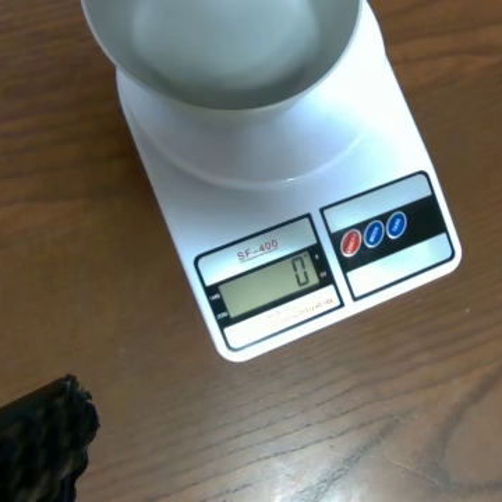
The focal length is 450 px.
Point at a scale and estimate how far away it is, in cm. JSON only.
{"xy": [311, 229], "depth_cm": 25.1}
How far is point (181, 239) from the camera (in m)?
0.238
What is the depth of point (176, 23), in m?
0.231
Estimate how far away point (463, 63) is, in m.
0.299
